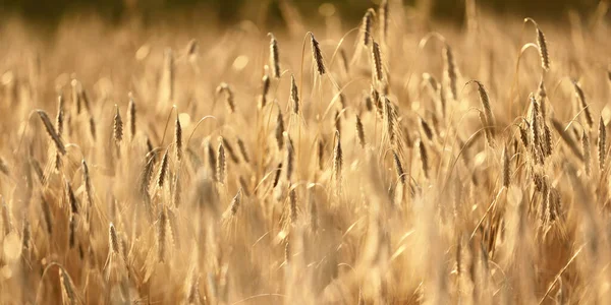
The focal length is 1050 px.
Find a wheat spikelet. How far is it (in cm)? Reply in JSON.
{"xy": [535, 131], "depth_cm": 150.6}
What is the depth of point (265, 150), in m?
1.873
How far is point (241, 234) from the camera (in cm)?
156.6
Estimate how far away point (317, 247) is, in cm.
146.0
